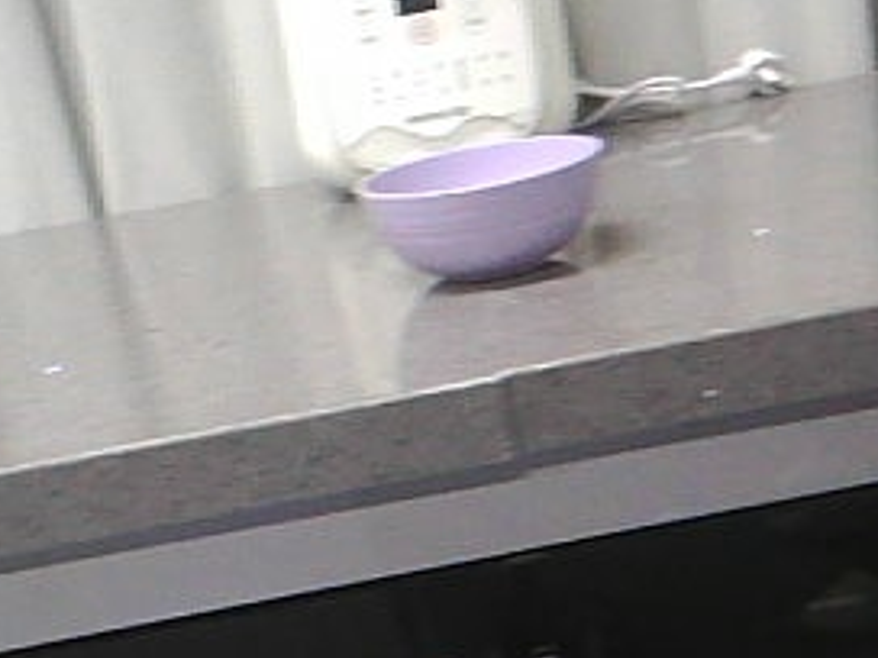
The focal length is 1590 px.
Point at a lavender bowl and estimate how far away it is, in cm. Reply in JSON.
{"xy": [485, 211], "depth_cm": 80.9}
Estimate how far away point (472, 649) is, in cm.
75.0
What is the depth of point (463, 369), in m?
0.715
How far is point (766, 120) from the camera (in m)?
1.180
